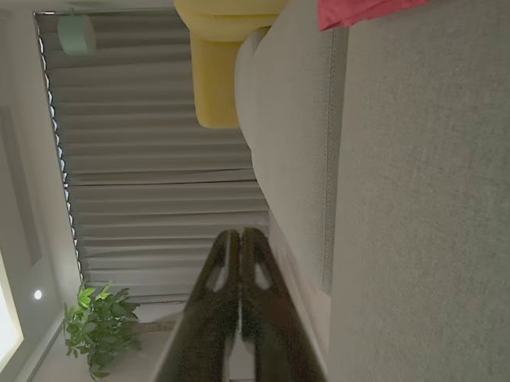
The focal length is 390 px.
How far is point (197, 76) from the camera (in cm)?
269.9
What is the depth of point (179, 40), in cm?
332.0
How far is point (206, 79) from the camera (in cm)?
266.6
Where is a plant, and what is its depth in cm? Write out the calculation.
Pixel: (101, 319)
Edges: (98, 294), (105, 375)
Size in the image = sqrt((105 - 98)^2 + (375 - 294)^2) = 81 px
True size: about 69.7 cm
Distance from the camera = focal length * true size / size in the image = 390 * 69.7 / 81 = 335.6 cm
